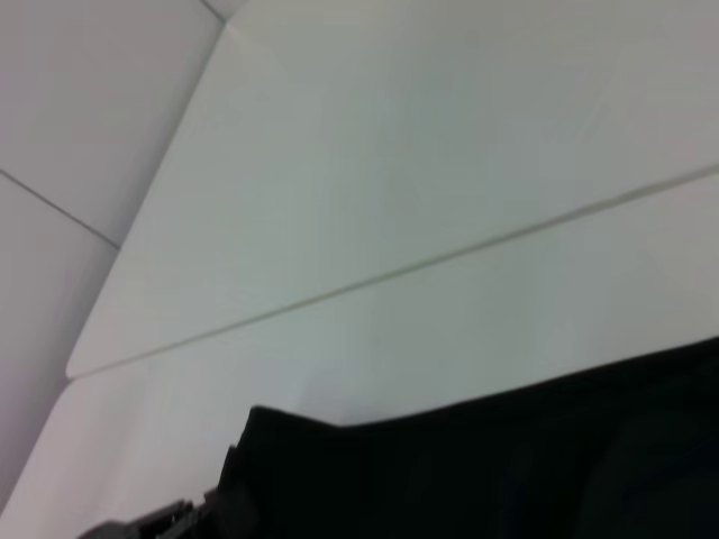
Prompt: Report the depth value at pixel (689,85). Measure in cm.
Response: The depth is 33.2 centimetres.

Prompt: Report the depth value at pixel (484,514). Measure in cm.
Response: The depth is 27.9 centimetres.

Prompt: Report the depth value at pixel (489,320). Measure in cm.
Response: The depth is 33.8 centimetres.

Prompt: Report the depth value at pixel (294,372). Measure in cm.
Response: The depth is 42.5 centimetres.

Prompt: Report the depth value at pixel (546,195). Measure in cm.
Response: The depth is 35.8 centimetres.

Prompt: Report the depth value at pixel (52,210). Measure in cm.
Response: The depth is 77.0 centimetres.

